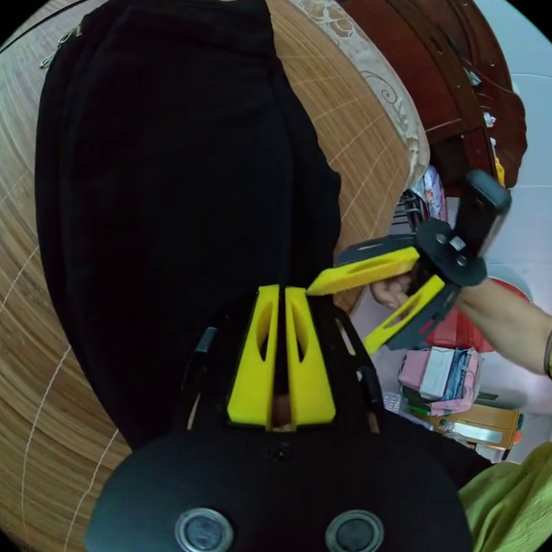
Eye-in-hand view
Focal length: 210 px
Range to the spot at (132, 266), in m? around 0.134 m
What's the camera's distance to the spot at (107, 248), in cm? around 12.2 cm
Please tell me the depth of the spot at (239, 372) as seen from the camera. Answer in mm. around 71 mm
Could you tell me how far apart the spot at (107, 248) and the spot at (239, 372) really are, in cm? around 13.4 cm
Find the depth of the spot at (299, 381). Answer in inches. around 2.7 in
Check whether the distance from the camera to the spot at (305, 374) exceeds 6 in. no
